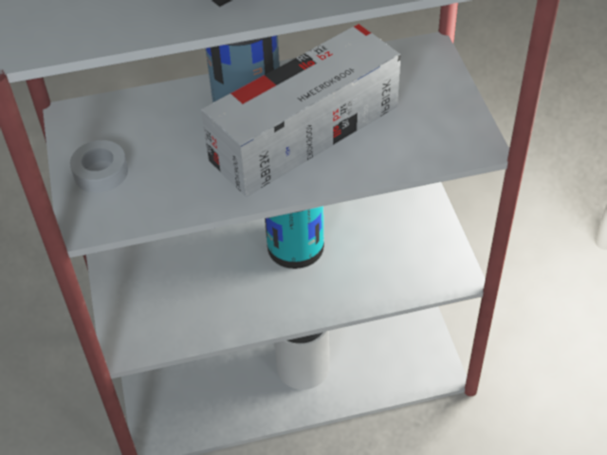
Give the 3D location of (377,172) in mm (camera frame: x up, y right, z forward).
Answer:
(55, 73, 974)

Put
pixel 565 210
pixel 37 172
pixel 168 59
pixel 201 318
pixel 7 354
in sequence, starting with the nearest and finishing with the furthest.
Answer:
1. pixel 37 172
2. pixel 201 318
3. pixel 7 354
4. pixel 565 210
5. pixel 168 59

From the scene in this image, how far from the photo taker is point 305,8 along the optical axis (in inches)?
31.20

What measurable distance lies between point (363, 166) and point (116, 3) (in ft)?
0.995

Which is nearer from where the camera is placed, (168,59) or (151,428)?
(151,428)

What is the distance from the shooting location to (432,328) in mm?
1378

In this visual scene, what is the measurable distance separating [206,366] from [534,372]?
451 millimetres

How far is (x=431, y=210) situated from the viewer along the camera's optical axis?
1229mm

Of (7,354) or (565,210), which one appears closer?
(7,354)

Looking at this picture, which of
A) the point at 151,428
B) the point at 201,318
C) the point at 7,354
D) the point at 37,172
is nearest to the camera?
the point at 37,172

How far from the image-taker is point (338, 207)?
4.059 feet

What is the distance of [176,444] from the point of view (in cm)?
127.4

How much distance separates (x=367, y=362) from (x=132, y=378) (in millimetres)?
324

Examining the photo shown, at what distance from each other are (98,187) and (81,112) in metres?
0.122

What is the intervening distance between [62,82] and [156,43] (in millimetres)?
1035

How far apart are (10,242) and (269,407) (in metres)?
0.508

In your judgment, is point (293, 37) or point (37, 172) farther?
point (293, 37)

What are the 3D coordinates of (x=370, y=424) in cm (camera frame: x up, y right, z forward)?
(-26.1, 8.9, 129.4)

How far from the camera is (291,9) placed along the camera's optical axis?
2.597ft

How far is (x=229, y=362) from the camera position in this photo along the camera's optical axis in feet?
4.434

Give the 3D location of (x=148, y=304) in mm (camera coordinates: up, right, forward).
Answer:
(-91, -182, 1148)

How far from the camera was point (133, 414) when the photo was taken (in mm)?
1304

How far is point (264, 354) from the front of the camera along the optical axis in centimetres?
135.9
